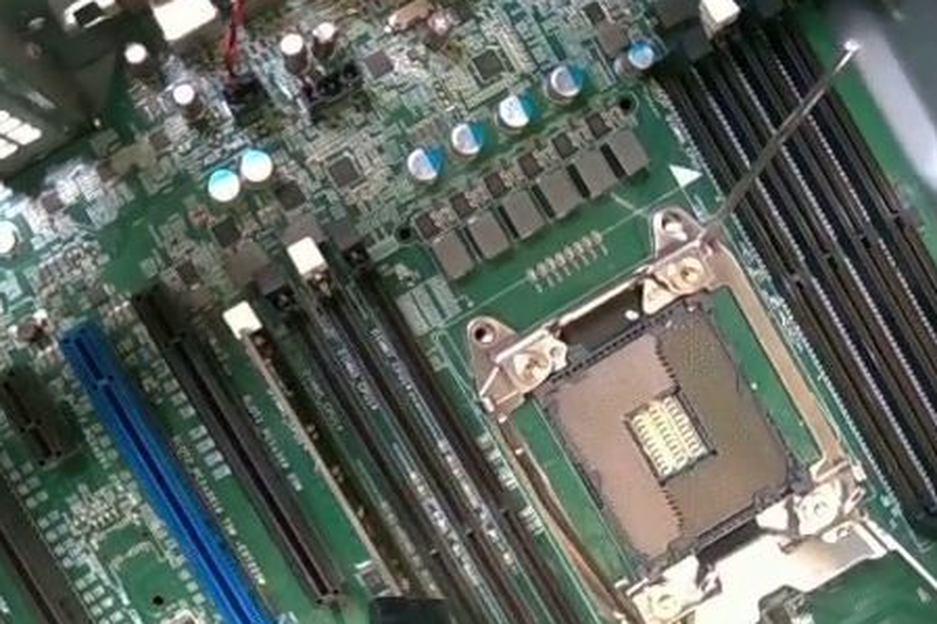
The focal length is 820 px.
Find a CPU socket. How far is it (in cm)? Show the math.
Pixel: (662, 435)
Opposite edges: (590, 300), (762, 600)
Size in the image = √((762 - 590)² + (600 - 300)²) = 346 px
Real size ≈ 8.6 cm
Depth = focal length × real size / size in the image = 820 × 8.6 / 346 = 20.4 cm
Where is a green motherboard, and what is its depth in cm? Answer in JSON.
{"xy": [370, 184], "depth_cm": 21.1}
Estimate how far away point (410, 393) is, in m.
0.211
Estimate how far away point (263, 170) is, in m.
0.202
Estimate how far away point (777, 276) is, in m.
0.212
